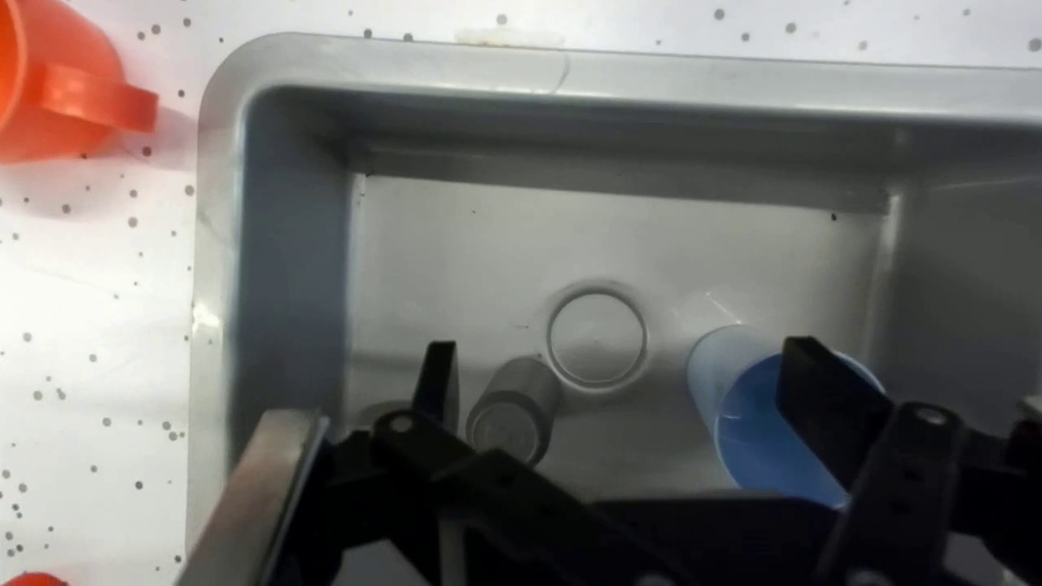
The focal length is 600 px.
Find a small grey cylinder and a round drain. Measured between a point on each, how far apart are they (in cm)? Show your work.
Small grey cylinder: at (515, 409), depth ≈ 19.0 cm
Round drain: at (598, 334), depth ≈ 24.4 cm
Difference in the image plane ≈ 3.9 cm
Depth difference = 24.4 - 19.0 = 5.4 cm
Total distance = sqrt(difference in the image plane^2 + depth difference^2) = sqrt(3.9^2 + 5.4^2) = 6.7 cm
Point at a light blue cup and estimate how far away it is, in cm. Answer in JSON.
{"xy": [768, 461], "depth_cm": 17.9}
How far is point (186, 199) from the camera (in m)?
0.18
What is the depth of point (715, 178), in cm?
23.4
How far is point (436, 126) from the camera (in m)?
0.22
